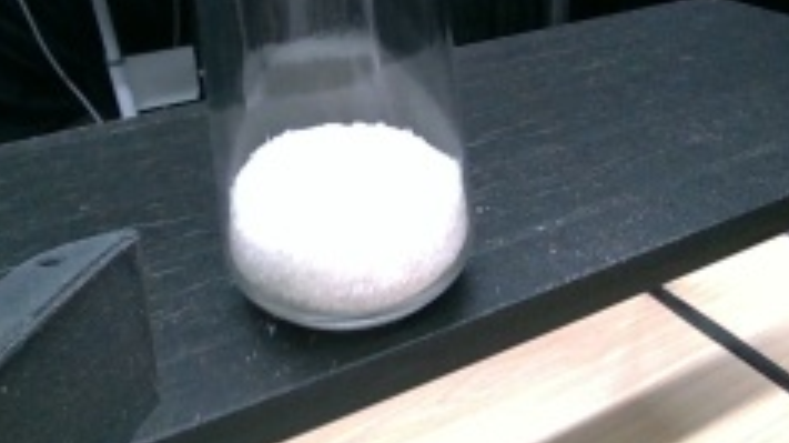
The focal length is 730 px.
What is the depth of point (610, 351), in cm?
49.4
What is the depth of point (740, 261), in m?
0.58
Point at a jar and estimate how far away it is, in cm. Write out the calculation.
Position in the image: (334, 108)
Opposite edges: (207, 81), (449, 62)
Span in the image = √((449 - 207)² + (81 - 62)²) = 243 px
Physical span ≈ 5.4 cm
Distance = focal length × physical span / span in the image = 730 × 5.4 / 243 = 16.2 cm
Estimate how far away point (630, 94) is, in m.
0.32
